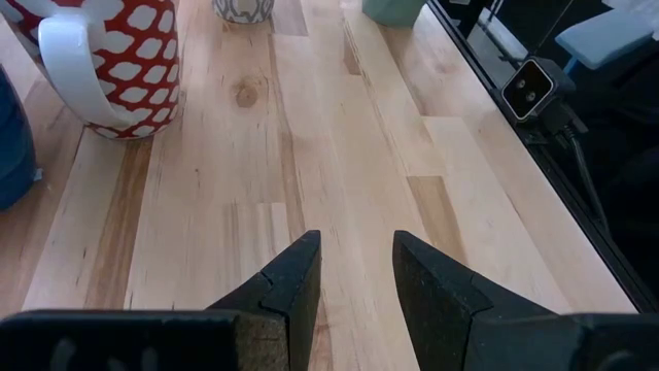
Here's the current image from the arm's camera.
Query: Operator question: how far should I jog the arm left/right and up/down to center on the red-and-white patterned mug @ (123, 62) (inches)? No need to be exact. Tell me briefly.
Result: Shift 5 inches left and 2 inches up.
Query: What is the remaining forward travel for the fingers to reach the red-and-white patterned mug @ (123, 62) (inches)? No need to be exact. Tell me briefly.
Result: Roughly 4 inches.
